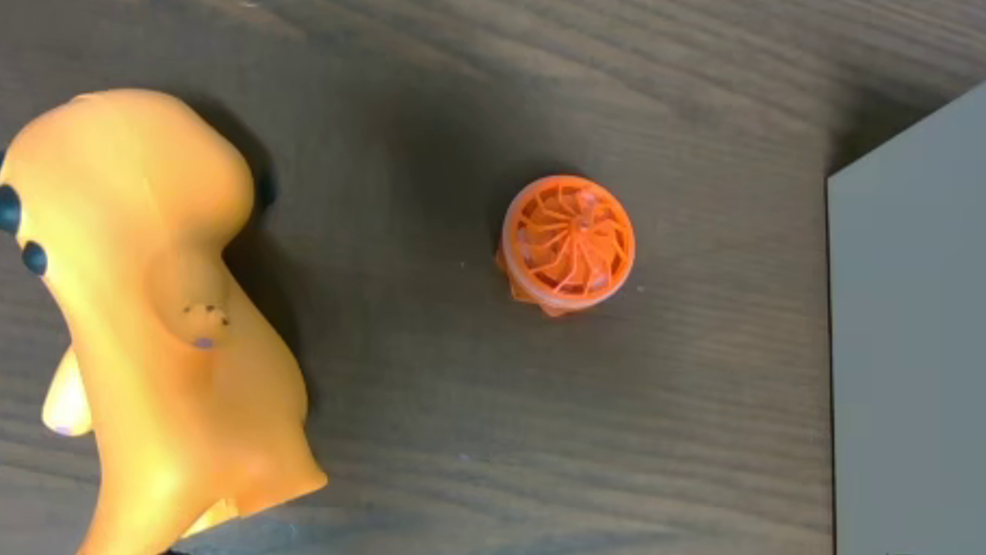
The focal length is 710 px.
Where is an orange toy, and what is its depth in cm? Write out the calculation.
Pixel: (122, 200)
Opposite edges: (84, 95), (186, 534)
Apparent span = sqrt((186 - 84)**2 + (534 - 95)**2) = 451 px
Real span ~ 12.9 cm
Depth = focal length * real span / apparent span = 710 * 12.9 / 451 = 20.3 cm
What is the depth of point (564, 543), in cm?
27.0
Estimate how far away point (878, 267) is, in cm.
28.8
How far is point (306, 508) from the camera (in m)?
0.25
